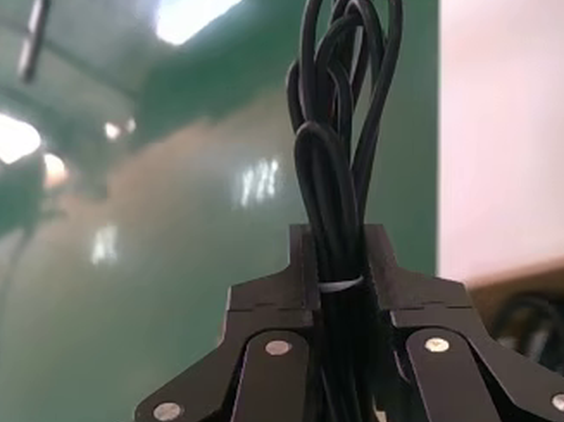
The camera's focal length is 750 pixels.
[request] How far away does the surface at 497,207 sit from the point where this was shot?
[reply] The depth is 47.2 cm.
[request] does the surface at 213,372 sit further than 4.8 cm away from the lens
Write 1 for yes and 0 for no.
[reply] 1
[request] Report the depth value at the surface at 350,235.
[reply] Maybe 16.3 cm.
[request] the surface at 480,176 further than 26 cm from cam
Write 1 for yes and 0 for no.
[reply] 1
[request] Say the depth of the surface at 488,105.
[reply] Close to 51.0 cm.
